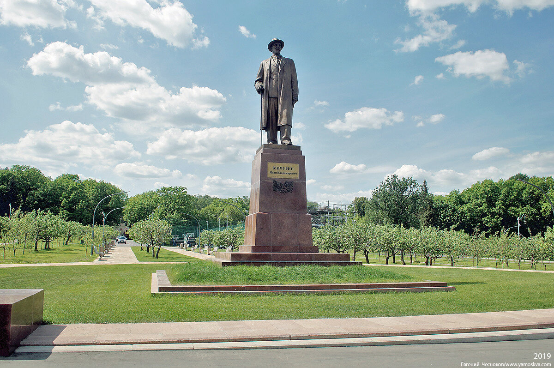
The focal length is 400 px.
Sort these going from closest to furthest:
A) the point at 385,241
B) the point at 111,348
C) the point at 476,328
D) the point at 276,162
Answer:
1. the point at 111,348
2. the point at 476,328
3. the point at 276,162
4. the point at 385,241

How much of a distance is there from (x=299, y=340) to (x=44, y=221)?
40.7 m

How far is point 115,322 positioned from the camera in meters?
7.29

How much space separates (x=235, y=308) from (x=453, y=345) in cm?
436

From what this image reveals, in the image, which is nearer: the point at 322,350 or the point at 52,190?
the point at 322,350

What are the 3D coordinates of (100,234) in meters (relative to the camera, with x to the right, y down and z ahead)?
(-19.88, 5.67, 44.69)

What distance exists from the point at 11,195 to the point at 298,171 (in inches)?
2851

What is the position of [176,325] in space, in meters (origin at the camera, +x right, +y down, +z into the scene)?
(-1.80, 2.52, 7.08)

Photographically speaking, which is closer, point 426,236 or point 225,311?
point 225,311

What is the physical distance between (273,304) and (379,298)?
9.65ft

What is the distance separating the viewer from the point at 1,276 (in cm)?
1559

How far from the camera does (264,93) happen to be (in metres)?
16.2

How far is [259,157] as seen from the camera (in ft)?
49.1

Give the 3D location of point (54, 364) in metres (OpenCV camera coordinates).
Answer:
(-2.78, 2.26, 4.96)

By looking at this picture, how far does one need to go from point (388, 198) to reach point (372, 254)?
8.71 metres

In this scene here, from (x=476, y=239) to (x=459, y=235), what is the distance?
4.62 feet

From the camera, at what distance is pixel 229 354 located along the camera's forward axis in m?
5.62

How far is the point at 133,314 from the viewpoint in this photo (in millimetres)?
7852

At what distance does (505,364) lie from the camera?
5191mm

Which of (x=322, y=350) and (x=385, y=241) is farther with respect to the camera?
(x=385, y=241)

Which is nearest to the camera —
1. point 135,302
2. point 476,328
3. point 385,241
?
point 476,328

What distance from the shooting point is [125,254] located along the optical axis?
40.5 m

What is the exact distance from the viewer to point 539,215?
192ft
